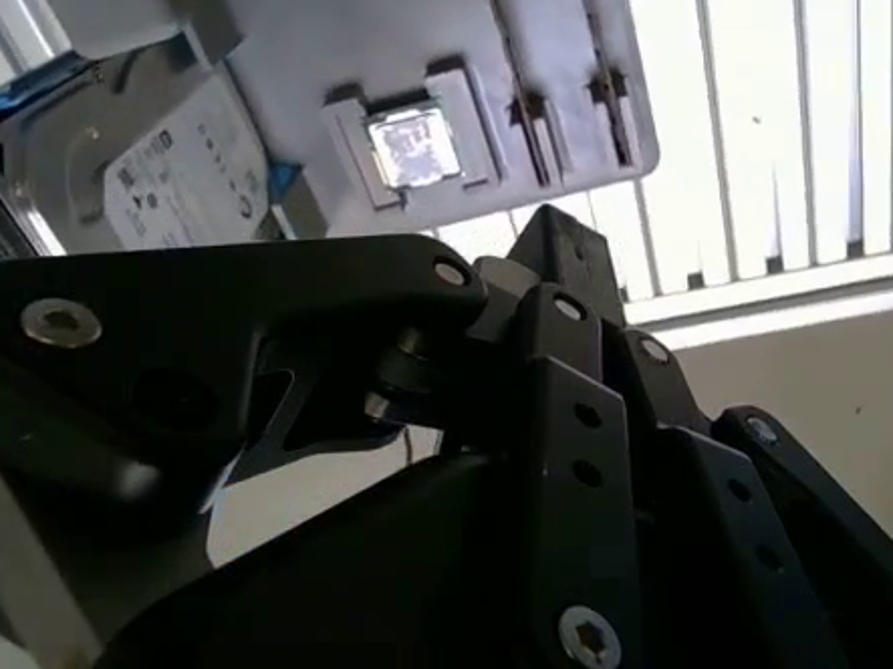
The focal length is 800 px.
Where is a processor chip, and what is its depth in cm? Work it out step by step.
Location: (412, 138)
Edges: (402, 108), (424, 186)
Apparent size = sqrt((424 - 402)^2 + (186 - 108)^2) = 81 px
Physical size ≈ 3.5 cm
Depth = focal length * physical size / apparent size = 800 * 3.5 / 81 = 34.6 cm
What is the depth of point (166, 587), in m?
0.069
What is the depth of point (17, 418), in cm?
6.6
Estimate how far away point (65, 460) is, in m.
0.066
